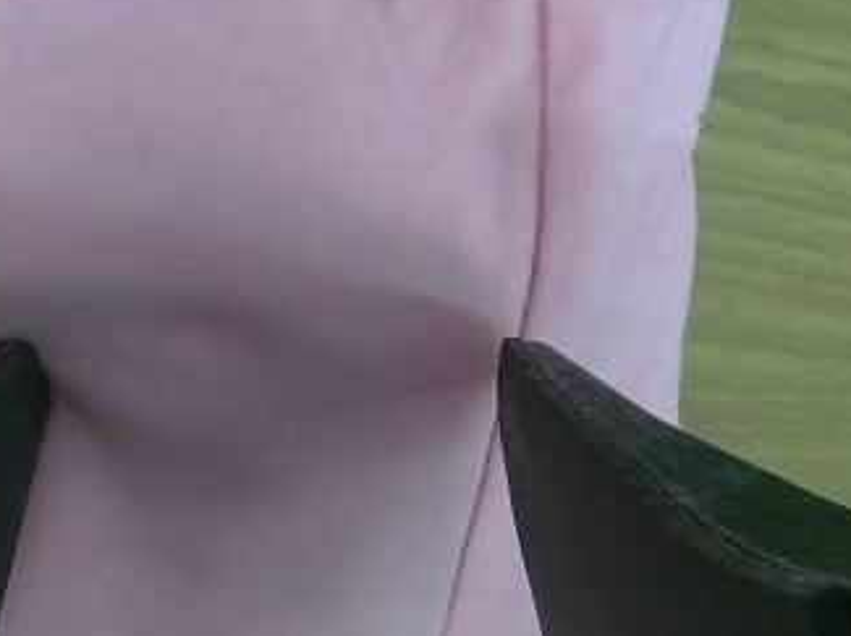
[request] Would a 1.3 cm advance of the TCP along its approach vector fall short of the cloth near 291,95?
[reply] yep
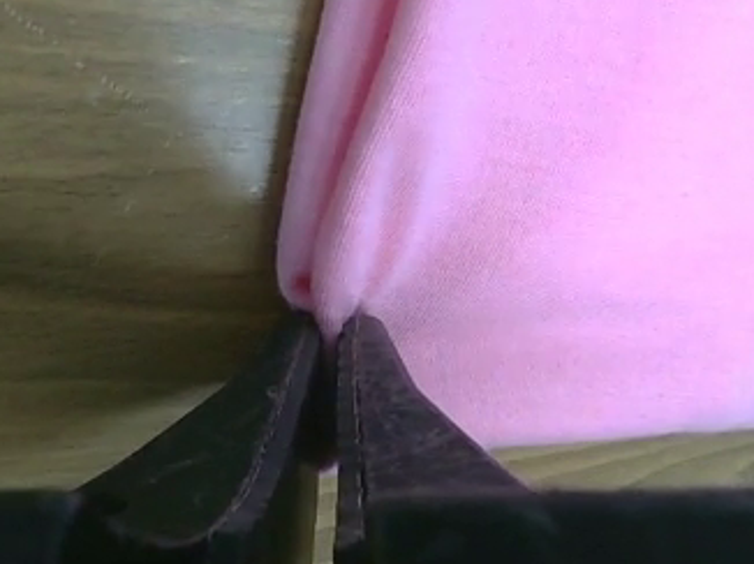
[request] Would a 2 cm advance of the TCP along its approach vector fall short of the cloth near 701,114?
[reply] yep
